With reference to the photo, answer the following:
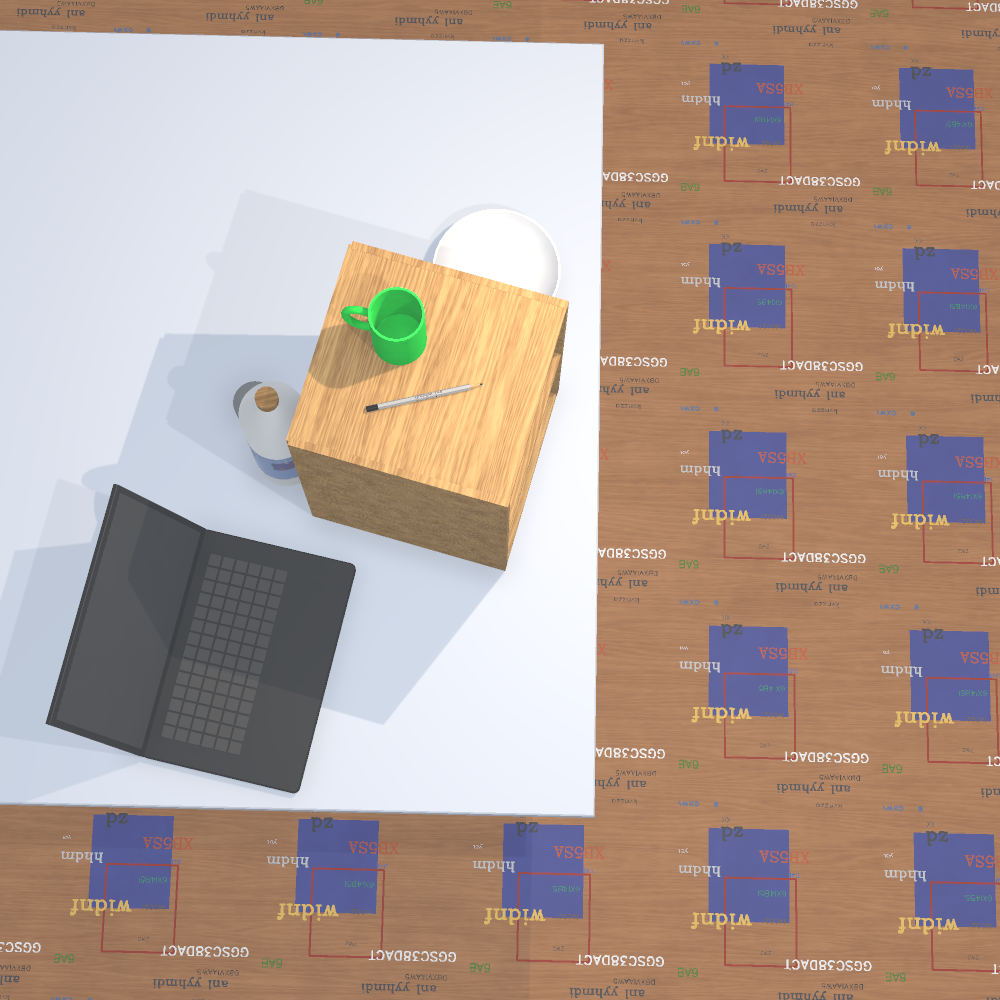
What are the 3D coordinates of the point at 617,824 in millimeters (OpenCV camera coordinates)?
(195, 538, 3713)

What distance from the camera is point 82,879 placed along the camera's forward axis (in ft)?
12.100

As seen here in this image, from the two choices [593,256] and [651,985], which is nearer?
[593,256]

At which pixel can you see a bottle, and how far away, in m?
(270,429), 2.915 m

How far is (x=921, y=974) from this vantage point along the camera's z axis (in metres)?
3.662

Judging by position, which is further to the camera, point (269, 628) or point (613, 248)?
point (613, 248)

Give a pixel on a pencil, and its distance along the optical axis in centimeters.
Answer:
(421, 397), 276.3 centimeters

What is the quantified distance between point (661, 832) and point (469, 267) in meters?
1.054

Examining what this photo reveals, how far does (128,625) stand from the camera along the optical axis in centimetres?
301.6

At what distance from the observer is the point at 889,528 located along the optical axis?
12.556 feet

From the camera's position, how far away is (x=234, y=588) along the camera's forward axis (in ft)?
10.234

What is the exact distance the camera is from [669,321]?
12.816 feet

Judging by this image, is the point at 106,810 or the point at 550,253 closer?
the point at 550,253

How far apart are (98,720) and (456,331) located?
28.42 inches

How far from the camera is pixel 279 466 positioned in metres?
3.051

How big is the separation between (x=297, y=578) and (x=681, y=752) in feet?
2.971

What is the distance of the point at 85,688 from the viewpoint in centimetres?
295.4

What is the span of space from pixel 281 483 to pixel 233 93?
599mm

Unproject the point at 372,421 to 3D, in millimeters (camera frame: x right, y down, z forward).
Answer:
(-157, -97, 2763)
